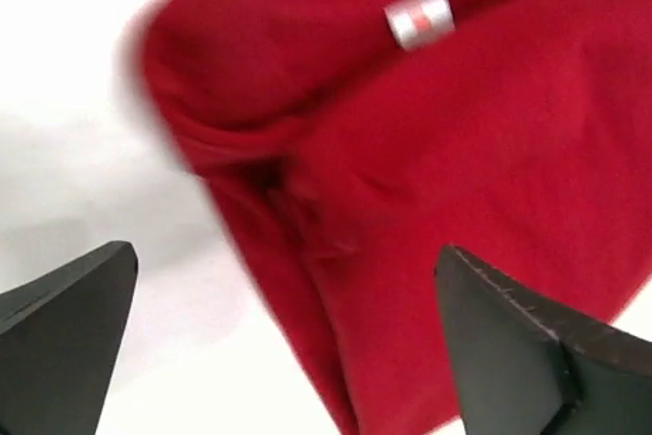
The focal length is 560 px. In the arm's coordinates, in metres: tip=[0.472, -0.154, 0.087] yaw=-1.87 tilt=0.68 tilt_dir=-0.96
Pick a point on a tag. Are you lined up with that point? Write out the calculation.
Tag: pixel (418, 17)
Where the gripper would land, going straight down: (220, 192)
Error right in the image ≈ 0.081 m
Error up in the image ≈ 0.057 m
Image right, in the arm's axes = (cos(yaw), sin(yaw)) = (cos(-1.87), sin(-1.87)) = (-0.295, -0.956)
Image up, in the arm's axes = (-sin(yaw), cos(yaw)) = (0.956, -0.295)
Move = error right × image right + error up × image up = 0.081 × (-0.295, -0.956) + 0.057 × (0.956, -0.295) = (0.031, -0.094) m
Goal = tip + move = (0.472, -0.154) + (0.031, -0.094) = (0.503, -0.248) m
Length of the move = √(0.031² + (-0.094)²) = 0.099 m
Lined up (within 0.02 m)? 0.099 ≥ 0.02, so no
